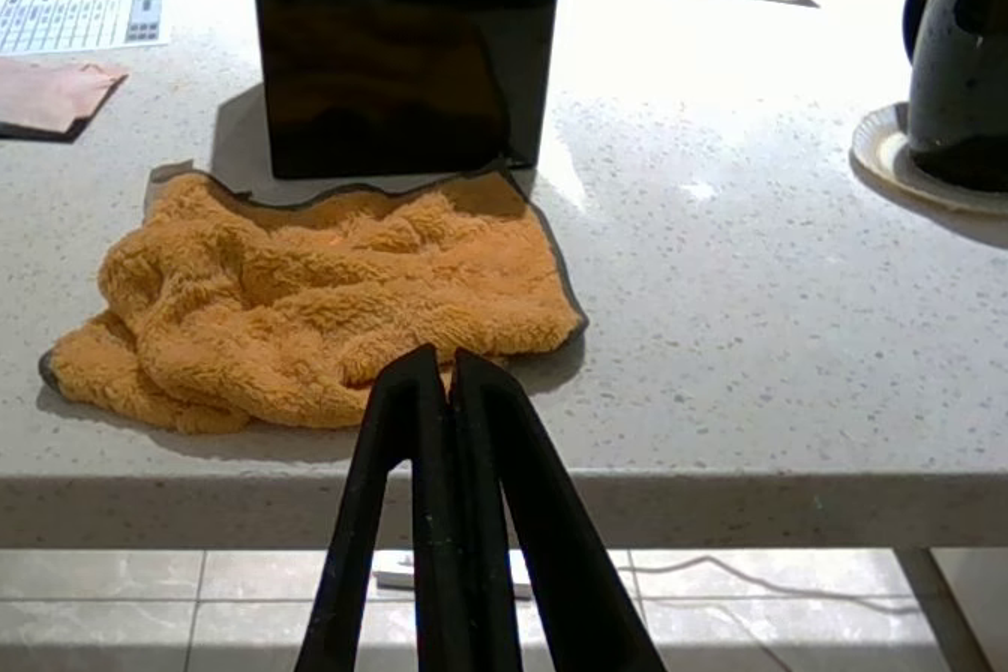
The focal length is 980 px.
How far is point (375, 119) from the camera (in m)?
0.469
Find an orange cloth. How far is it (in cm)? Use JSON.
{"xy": [270, 299], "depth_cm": 36.9}
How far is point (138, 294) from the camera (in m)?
0.369
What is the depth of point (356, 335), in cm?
35.0
